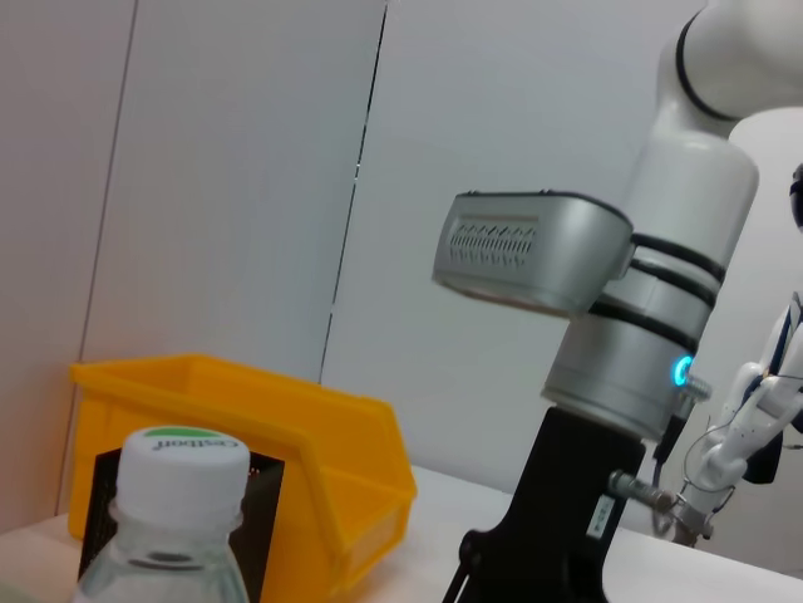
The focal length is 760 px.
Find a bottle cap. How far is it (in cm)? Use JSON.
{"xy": [182, 476], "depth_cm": 18.4}
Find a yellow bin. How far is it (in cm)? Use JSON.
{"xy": [346, 495], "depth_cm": 59.5}
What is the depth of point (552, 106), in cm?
86.2
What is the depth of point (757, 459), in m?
2.005
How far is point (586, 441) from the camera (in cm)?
38.6
